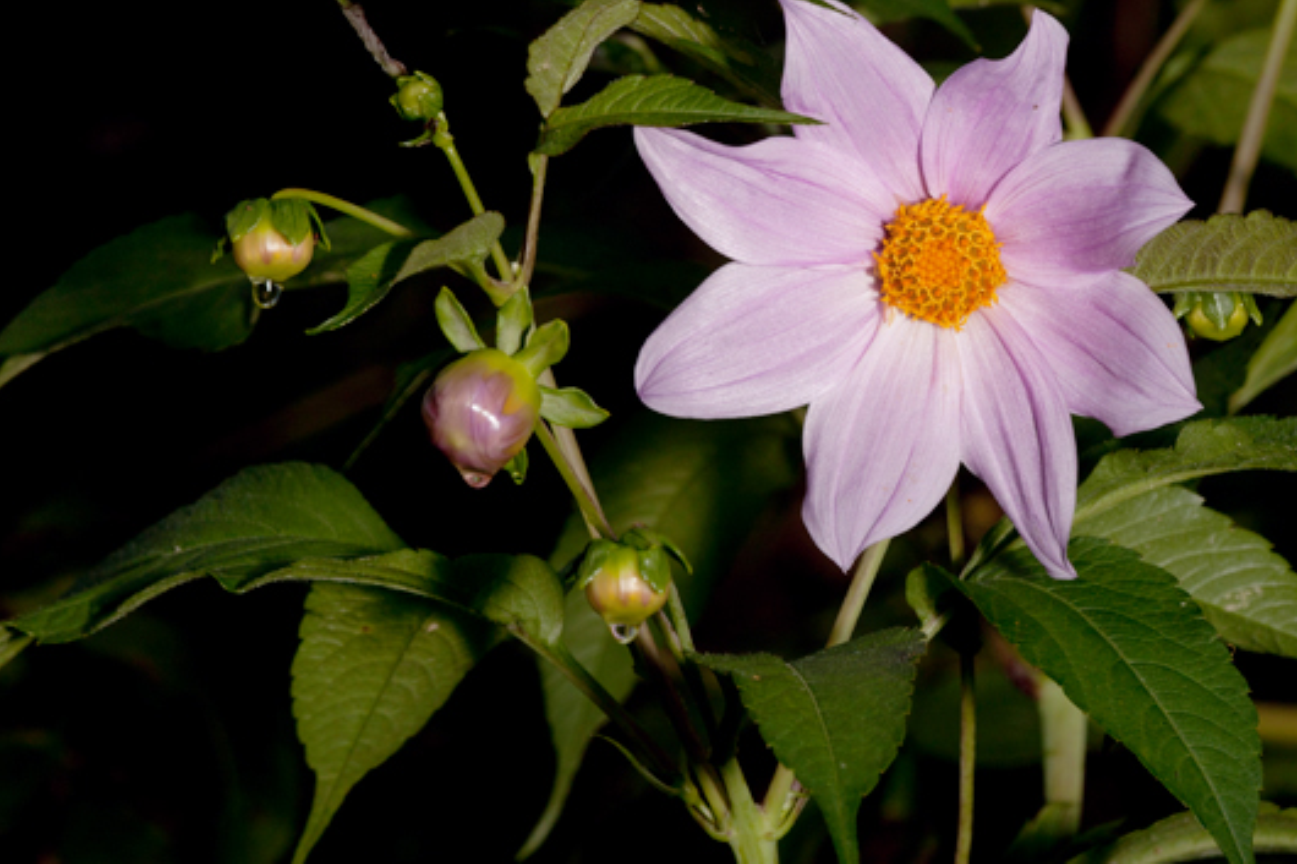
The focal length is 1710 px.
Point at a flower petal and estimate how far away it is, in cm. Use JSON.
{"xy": [1019, 434], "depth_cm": 30.6}
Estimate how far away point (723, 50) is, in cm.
30.5
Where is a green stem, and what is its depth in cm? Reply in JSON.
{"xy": [840, 635], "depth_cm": 29.5}
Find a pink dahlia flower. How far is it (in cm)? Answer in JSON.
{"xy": [923, 285], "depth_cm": 31.8}
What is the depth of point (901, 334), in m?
0.332
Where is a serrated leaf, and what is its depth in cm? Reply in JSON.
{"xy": [676, 507], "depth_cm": 37.1}
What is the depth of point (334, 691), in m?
0.278
